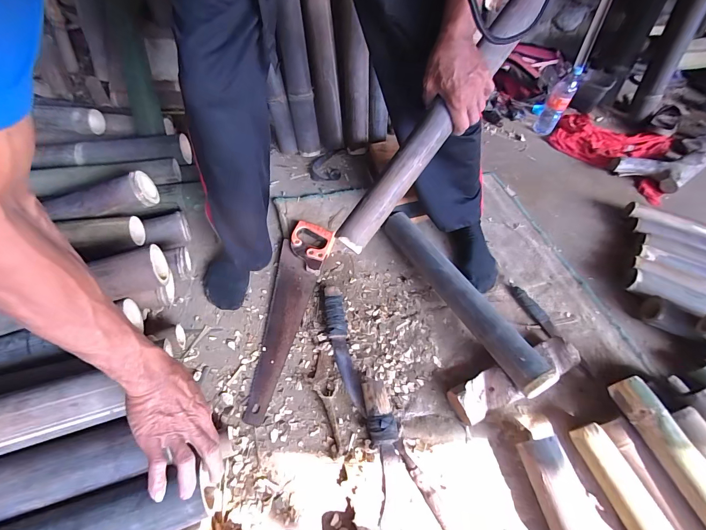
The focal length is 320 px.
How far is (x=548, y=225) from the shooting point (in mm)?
1008

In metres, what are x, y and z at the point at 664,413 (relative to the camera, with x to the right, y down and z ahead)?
(0.544, 0.259, 0.566)

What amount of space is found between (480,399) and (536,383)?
11.0cm

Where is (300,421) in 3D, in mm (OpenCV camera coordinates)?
(-104, 309, 639)

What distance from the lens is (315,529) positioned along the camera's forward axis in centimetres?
54.3

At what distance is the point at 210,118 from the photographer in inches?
18.79

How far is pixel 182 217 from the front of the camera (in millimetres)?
820

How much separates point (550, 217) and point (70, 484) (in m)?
1.244

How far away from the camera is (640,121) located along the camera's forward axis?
132.6 cm

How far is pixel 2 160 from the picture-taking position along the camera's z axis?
22.0cm

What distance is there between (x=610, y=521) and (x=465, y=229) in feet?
2.061

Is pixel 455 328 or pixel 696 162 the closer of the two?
pixel 455 328

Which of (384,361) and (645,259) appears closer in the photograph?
(384,361)

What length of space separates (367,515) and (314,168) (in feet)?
2.969

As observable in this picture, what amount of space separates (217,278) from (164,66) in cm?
86.8

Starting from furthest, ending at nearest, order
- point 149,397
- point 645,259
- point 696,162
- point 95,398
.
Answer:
point 696,162 → point 645,259 → point 95,398 → point 149,397

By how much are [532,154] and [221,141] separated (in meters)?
1.174

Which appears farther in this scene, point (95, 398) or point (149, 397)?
point (95, 398)

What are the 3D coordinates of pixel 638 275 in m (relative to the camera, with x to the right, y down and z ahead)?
(0.741, 0.029, 0.843)

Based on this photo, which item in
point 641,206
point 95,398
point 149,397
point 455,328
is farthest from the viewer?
point 641,206

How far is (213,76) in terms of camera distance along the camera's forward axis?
1.449 feet

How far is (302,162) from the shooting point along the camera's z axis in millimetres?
1062

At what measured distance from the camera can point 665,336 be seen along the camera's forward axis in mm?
776
